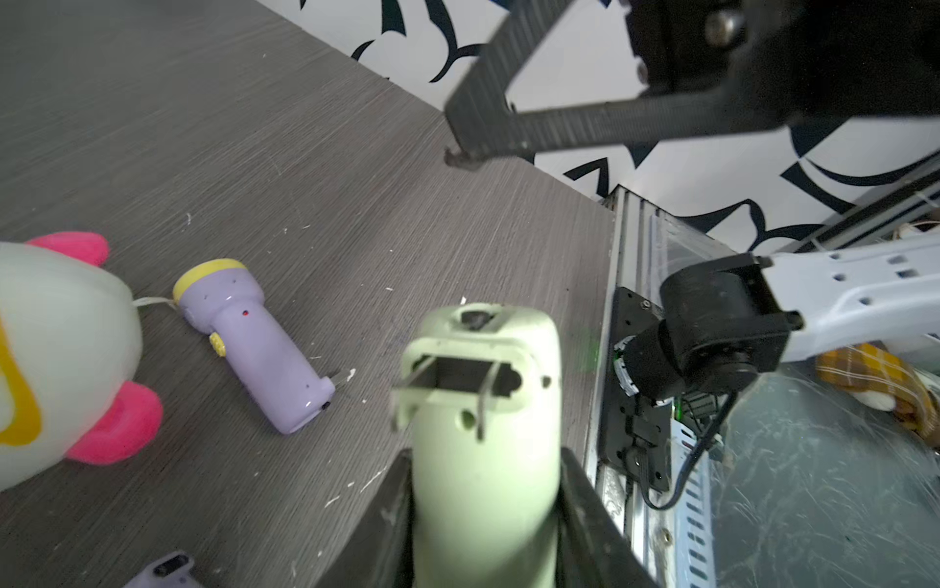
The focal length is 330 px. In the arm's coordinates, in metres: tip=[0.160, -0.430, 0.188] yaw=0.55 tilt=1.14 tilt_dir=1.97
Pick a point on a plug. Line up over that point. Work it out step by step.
Plug: at (481, 406)
Going straight down, the gripper lands at: (479, 468)
Error right in the image ≈ -0.014 m
Error up in the image ≈ 0.003 m
Image right, in the arm's axes = (cos(yaw), sin(yaw)) = (cos(0.55), sin(0.55)) = (0.853, 0.523)
Image up, in the arm's axes = (-sin(yaw), cos(yaw)) = (-0.523, 0.853)
Move = error right × image right + error up × image up = -0.014 × (0.853, 0.523) + 0.003 × (-0.523, 0.853) = (-0.014, -0.005) m
New position = tip + move = (0.160, -0.430) + (-0.014, -0.005) = (0.146, -0.435) m
Length of the move = √((-0.014)² + (-0.005)²) = 0.015 m
Lined up already (within 0.02 m)? 0.015 < 0.02, so yes
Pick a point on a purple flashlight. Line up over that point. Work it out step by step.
Purple flashlight: at (254, 345)
Going straight down, the gripper lands at: (479, 468)
Error right in the image ≈ -0.111 m
Error up in the image ≈ 0.082 m
Image right, in the arm's axes = (cos(yaw), sin(yaw)) = (cos(0.55), sin(0.55)) = (0.853, 0.523)
Image up, in the arm's axes = (-sin(yaw), cos(yaw)) = (-0.523, 0.853)
Move = error right × image right + error up × image up = -0.111 × (0.853, 0.523) + 0.082 × (-0.523, 0.853) = (-0.138, 0.012) m
New position = tip + move = (0.160, -0.430) + (-0.138, 0.012) = (0.022, -0.418) m
Length of the move = √((-0.138)² + 0.012²) = 0.139 m
Lined up already (within 0.02 m)? 0.139 ≥ 0.02, so no
